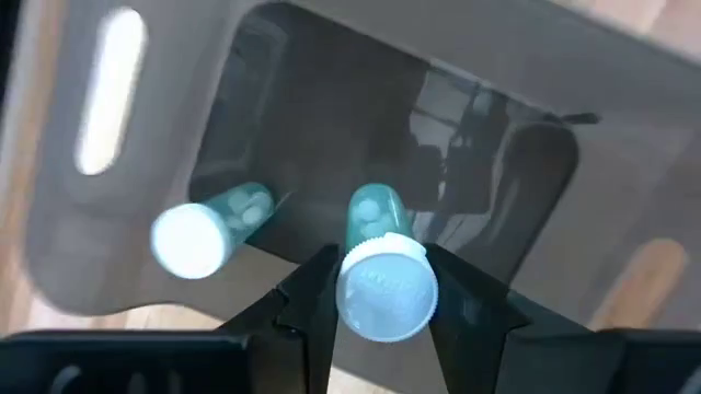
> For the log: distance between the surface at (527, 37) and the surface at (556, 76)? (Unit: metres)
Just about 0.022m.
> Say the depth of the surface at (527, 37). (Unit: metres)
It's roughly 0.159m from the lens.
> What is the Euclidean distance between the surface at (596, 200) and the surface at (409, 366)? (Unit: metres)
The distance is about 0.131m.
> Which has the lower depth value, the surface at (237, 297) or the surface at (596, 200)?
The nearer one is the surface at (596, 200).
> I'm wondering how far the surface at (237, 297) is from the surface at (669, 280). (Unit: metres)
I get 0.227m.
> Is the camera more than 0.08m away from the surface at (669, 280)?
Yes
